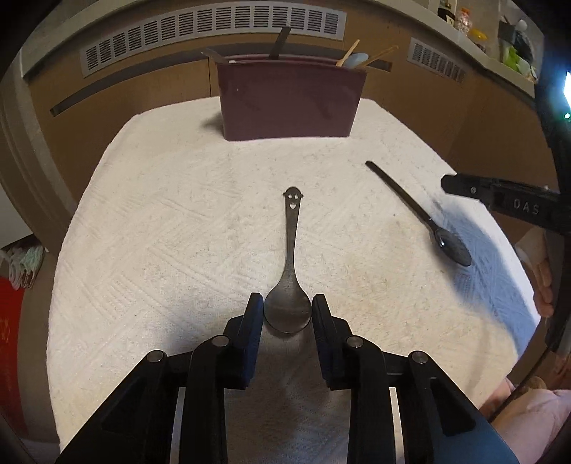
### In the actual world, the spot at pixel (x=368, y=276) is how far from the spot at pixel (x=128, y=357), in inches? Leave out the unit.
7.0

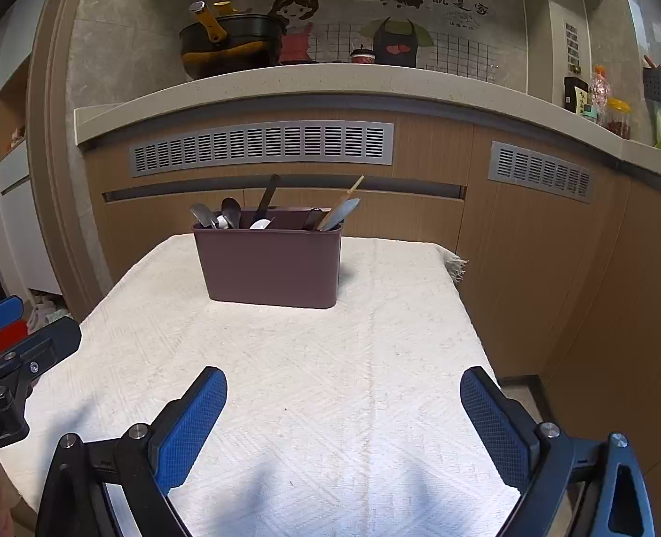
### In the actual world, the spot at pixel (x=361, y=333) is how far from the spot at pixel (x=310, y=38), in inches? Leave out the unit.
42.0

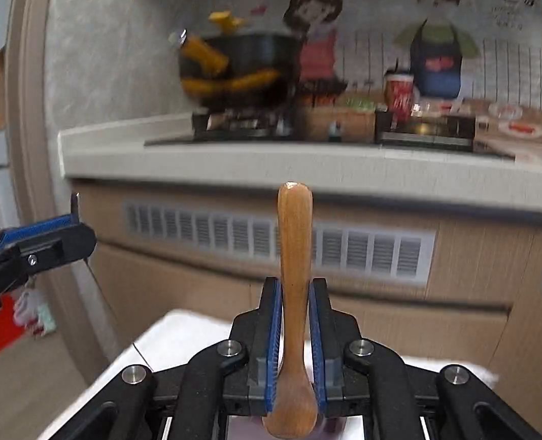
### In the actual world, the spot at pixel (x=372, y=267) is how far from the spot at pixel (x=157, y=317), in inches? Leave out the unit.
20.5

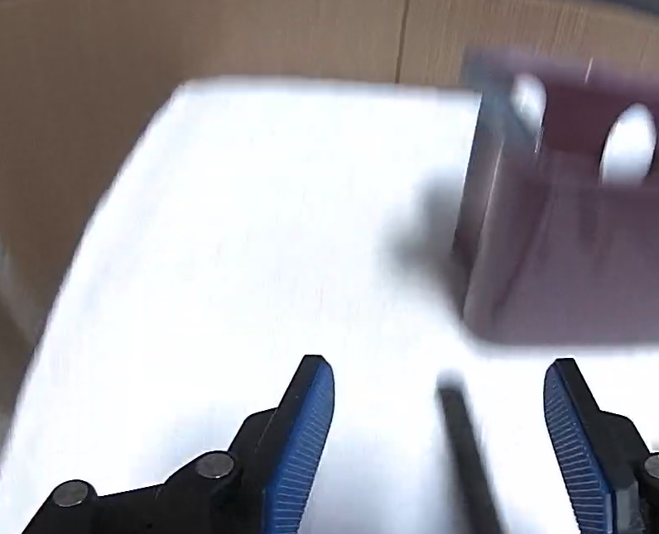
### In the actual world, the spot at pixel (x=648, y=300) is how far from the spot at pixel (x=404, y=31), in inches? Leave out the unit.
10.8

